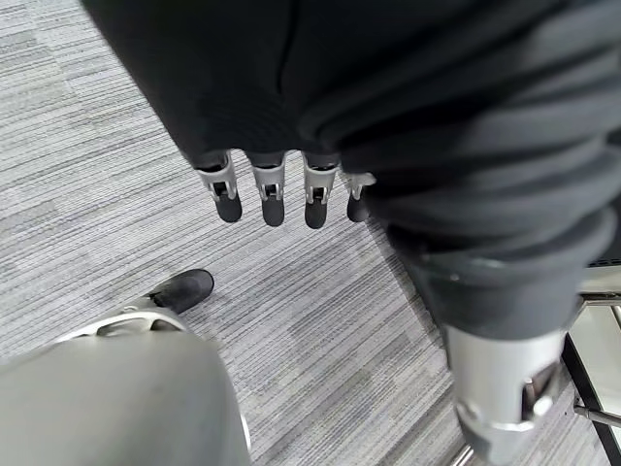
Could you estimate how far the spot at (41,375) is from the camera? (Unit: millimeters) 141 millimeters
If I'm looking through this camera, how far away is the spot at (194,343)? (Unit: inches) 6.9 inches
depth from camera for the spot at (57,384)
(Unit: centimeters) 13.3 centimeters
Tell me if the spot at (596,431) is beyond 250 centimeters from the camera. Nope
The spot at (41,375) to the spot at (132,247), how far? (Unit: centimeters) 45.5 centimeters
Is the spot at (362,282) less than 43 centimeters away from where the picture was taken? Nope
